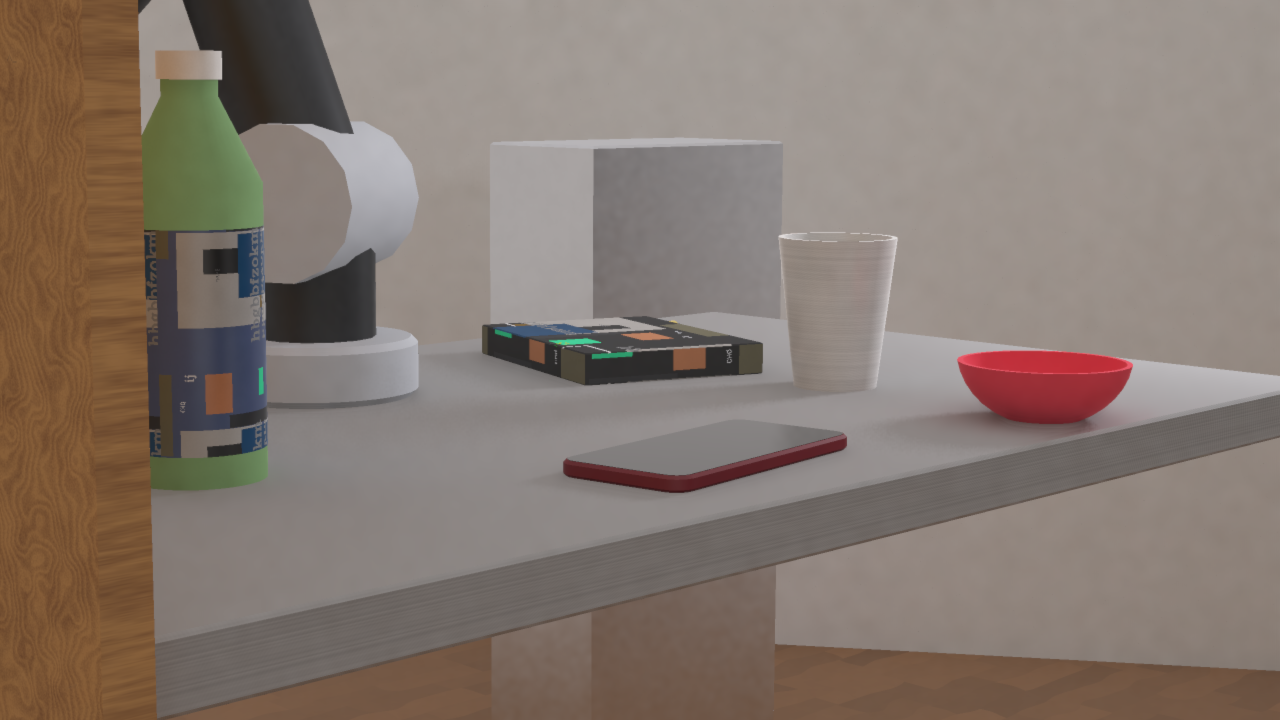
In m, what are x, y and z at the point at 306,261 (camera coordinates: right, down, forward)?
(-0.189, -0.056, 1.154)

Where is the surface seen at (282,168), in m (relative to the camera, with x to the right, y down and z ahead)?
(-0.202, -0.108, 1.151)

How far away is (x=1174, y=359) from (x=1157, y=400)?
2.616 meters

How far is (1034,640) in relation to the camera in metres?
3.856

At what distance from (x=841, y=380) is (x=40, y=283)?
65.5 cm

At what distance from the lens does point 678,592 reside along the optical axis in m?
3.105

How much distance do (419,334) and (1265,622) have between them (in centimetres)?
169.0

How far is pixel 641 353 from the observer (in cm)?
127.1

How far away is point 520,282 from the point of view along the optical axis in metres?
3.014

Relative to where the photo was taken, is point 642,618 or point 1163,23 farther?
point 1163,23

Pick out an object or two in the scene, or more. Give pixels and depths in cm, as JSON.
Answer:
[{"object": "bottle", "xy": [202, 285], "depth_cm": 92.0}, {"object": "cup", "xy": [836, 307], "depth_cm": 122.6}]

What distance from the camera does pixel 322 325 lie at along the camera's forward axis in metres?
1.178

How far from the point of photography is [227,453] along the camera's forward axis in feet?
3.069

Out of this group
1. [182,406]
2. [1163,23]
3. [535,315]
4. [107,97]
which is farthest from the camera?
[1163,23]

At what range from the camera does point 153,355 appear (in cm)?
92.5

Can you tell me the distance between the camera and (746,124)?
3.818m

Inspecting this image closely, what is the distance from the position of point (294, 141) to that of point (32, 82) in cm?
49.0

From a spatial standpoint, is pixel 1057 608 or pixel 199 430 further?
pixel 1057 608
